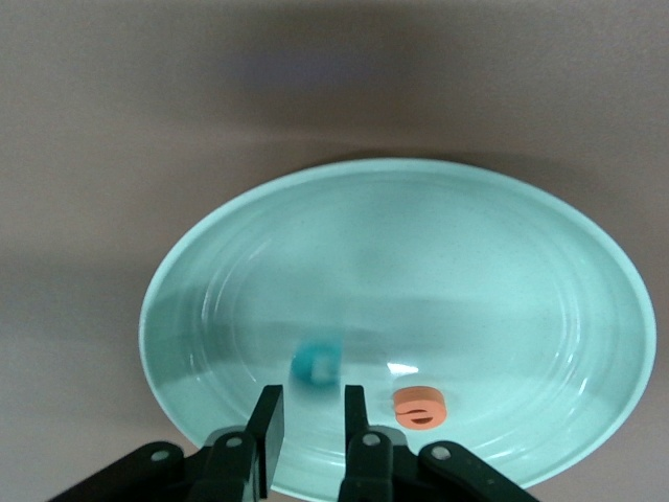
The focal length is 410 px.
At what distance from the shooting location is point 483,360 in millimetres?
179

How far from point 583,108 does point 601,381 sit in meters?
0.109

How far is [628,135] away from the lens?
0.128 m

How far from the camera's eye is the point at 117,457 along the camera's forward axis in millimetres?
251

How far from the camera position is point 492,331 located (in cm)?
16.9

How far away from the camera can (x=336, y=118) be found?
0.427 feet

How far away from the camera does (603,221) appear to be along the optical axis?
0.475 ft

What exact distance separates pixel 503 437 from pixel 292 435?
0.105 metres

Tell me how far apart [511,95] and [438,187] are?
0.035 m

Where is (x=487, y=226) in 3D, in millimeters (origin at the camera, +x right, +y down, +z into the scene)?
(52, -10, 141)

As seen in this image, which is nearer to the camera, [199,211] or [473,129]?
[473,129]

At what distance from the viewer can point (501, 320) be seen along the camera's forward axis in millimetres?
166

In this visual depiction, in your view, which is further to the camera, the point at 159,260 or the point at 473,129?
the point at 159,260

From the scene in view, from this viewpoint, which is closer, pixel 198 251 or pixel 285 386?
pixel 198 251

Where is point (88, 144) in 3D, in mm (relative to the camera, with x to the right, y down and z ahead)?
(-87, -38, 139)

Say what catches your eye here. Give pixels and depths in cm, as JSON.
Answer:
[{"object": "green plate", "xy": [502, 263], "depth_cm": 15.0}]

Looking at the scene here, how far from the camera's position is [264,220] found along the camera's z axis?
5.54 inches

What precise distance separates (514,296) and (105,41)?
6.51 inches
